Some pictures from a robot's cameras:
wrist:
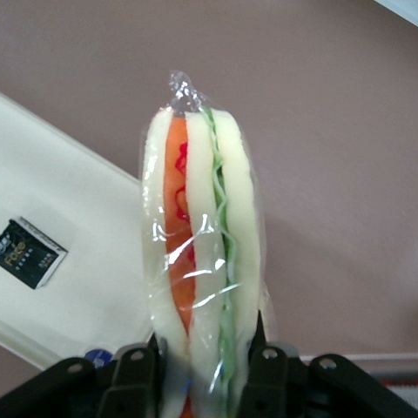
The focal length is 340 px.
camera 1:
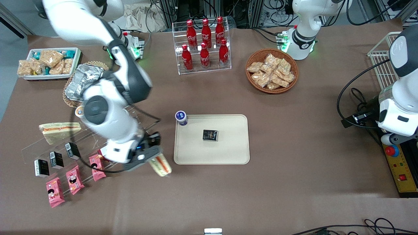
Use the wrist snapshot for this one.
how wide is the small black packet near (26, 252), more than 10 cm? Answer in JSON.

{"result": false}

